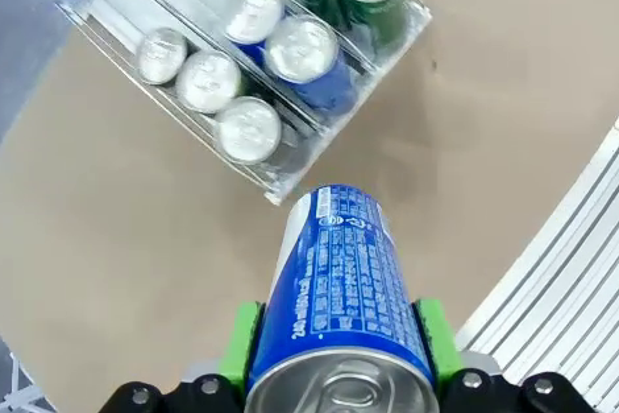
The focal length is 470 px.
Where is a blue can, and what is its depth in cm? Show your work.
Pixel: (303, 48)
Opposite edges: (295, 90), (336, 40)
Apparent size = sqrt((336 - 295)**2 + (90 - 40)**2) = 65 px
Actual size ~ 4.7 cm
Distance from the camera = focal length * actual size / apparent size = 470 * 4.7 / 65 = 34.0 cm
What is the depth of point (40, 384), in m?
0.507
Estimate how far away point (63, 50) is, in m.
0.533
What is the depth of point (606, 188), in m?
0.559
